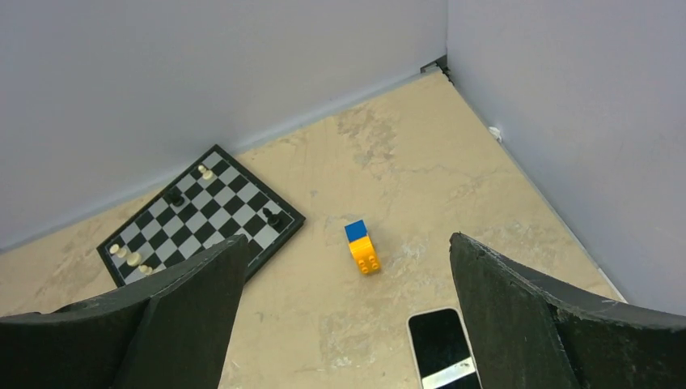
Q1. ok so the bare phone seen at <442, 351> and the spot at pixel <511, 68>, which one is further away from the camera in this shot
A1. The farther one is the spot at pixel <511, 68>.

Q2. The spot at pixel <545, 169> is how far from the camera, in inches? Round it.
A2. Depth: 21 inches.

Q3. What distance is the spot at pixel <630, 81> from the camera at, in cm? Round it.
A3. Approximately 34 centimetres.

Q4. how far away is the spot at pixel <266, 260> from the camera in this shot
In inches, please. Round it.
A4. I'd estimate 23 inches.

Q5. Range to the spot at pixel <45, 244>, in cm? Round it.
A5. Roughly 77 centimetres.

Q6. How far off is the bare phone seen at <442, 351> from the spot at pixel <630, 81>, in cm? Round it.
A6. It comes to 37 centimetres.

